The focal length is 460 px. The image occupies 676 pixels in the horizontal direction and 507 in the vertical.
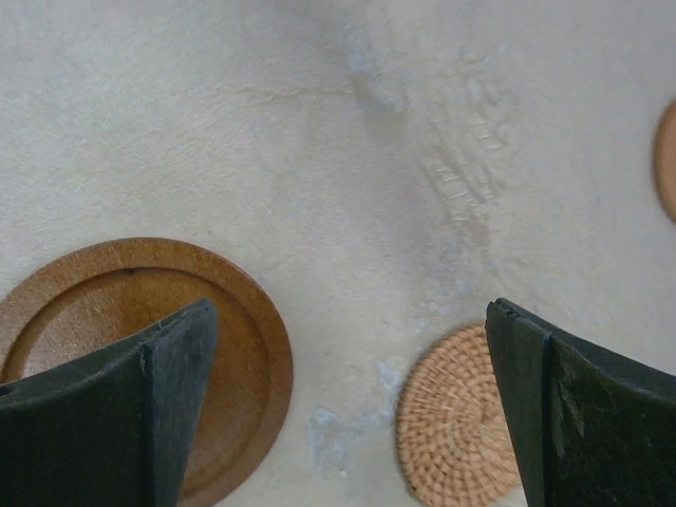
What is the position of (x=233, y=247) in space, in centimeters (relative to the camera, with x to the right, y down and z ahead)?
(-4.2, -0.2, 18.7)

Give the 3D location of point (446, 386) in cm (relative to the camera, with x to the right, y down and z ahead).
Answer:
(5.4, 6.6, 22.5)

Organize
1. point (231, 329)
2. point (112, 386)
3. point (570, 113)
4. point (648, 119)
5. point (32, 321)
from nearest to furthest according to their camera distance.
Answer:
point (112, 386)
point (32, 321)
point (231, 329)
point (570, 113)
point (648, 119)

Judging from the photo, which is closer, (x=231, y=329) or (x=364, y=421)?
(x=231, y=329)

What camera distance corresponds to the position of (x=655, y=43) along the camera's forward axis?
27.2 cm

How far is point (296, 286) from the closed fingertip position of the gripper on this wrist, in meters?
0.053

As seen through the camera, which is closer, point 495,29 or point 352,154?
point 352,154

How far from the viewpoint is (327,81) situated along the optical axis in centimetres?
19.8

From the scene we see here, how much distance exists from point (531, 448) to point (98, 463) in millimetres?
95

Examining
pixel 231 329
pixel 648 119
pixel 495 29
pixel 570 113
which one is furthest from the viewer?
pixel 648 119

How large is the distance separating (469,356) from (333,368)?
7.2 cm

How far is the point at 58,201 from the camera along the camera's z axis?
0.538 ft

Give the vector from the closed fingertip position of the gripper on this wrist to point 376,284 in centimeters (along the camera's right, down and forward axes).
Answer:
(1.4, -0.3, 6.3)

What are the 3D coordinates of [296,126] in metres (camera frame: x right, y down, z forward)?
(-0.017, -0.053, 0.194)

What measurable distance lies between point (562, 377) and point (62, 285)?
0.505ft

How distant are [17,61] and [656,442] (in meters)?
0.202

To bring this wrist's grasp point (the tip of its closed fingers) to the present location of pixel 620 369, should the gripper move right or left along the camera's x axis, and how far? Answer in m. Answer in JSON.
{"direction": "right", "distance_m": 0.050}

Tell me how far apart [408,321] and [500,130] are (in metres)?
0.109

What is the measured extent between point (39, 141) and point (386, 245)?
0.139m

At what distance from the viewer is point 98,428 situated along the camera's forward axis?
82mm

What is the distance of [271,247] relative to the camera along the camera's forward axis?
19.3cm

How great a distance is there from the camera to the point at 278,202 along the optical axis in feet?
0.633

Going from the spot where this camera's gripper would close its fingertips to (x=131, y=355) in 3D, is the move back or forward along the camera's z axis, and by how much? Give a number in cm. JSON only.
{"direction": "back", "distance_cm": 5.3}

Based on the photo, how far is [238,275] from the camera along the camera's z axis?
0.178 metres

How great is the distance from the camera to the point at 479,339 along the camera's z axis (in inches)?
9.06

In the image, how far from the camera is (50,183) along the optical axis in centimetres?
16.3

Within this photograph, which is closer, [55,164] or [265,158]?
[55,164]
